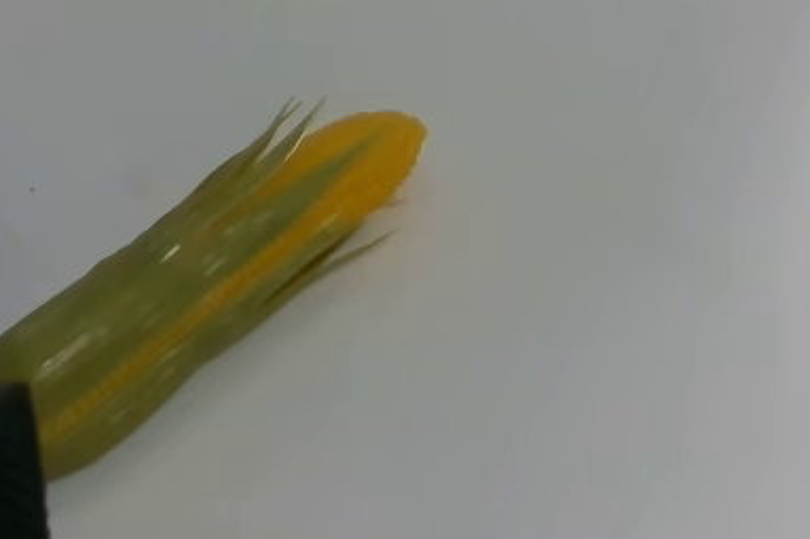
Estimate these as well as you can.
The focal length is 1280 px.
how much to nudge the hand left or right for the cob @ [204, 273]
Roughly is fine.

0.08 m left

What forward advance puts the fingertips level with the cob @ [204, 273]? Roughly is fine.

0.27 m

